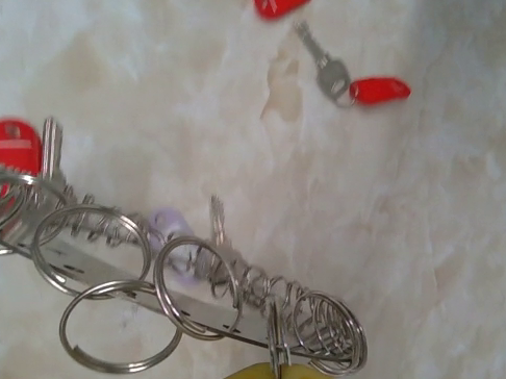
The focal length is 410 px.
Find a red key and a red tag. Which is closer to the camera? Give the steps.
Red key: at (13, 141), depth ≈ 19.1 cm
Red tag: at (370, 91), depth ≈ 27.2 cm
Comparison: 19.1 < 27.2
Closer to the camera: red key
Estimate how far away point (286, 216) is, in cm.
26.3
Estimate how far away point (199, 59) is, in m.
0.229
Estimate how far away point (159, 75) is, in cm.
22.0
